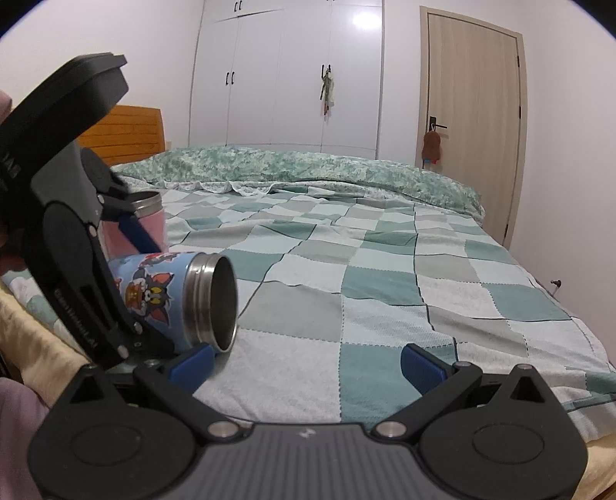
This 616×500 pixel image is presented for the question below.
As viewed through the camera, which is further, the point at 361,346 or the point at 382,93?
the point at 382,93

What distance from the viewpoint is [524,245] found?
70.55 inches

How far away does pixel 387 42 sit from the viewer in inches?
65.79

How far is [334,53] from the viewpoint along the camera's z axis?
1810mm

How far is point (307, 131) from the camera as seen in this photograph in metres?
2.130

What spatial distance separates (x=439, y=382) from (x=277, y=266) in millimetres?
327

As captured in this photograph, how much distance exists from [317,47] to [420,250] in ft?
7.502

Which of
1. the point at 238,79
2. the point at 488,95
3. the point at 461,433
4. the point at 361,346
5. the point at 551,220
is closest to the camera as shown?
the point at 461,433

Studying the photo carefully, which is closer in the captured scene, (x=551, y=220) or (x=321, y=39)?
(x=551, y=220)

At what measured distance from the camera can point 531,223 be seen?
1707 mm

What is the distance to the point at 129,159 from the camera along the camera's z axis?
165.5 centimetres

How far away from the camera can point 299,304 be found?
303 millimetres

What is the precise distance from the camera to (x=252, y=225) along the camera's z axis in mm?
557

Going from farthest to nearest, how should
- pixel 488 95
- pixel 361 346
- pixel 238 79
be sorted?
pixel 238 79, pixel 488 95, pixel 361 346

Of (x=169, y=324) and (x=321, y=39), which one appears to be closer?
(x=169, y=324)

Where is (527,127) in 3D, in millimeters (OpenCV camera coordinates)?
(1813, -1249, 1614)

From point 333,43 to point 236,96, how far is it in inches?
38.35

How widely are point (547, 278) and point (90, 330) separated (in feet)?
7.181

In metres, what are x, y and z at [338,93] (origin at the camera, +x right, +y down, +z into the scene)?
(0.235, -1.474, 1.949)

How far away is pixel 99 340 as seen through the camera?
10.7 centimetres

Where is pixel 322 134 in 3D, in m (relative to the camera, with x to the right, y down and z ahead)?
(0.106, -1.153, 2.113)

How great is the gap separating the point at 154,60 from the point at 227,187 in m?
1.830

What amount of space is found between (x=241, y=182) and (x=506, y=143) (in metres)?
2.104
